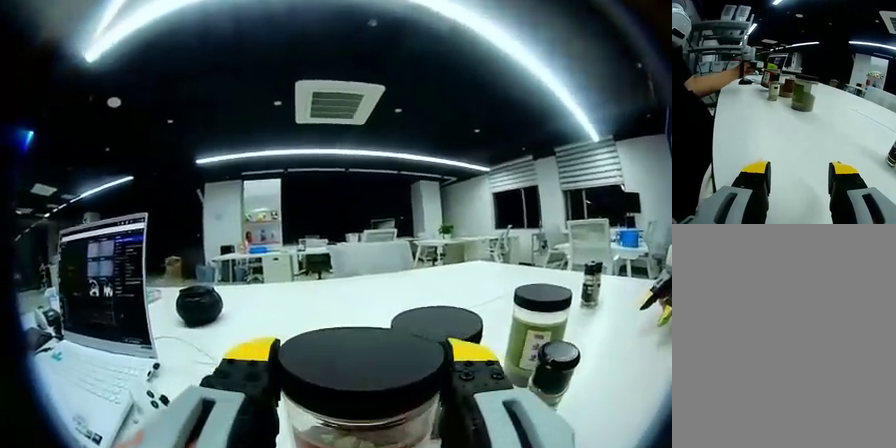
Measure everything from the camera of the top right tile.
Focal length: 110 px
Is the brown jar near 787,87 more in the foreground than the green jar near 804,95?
No
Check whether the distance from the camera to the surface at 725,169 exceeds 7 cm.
Yes
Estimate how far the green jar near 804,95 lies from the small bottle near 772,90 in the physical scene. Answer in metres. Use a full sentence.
The distance separating the small bottle near 772,90 and the green jar near 804,95 is roughly 0.132 m.
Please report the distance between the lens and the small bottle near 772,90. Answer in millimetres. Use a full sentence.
In camera coordinates, the small bottle near 772,90 has a depth of 428 mm.
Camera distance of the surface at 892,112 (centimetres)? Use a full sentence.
The surface at 892,112 has a depth from the camera of 59.9 cm.
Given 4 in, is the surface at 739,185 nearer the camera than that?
Yes
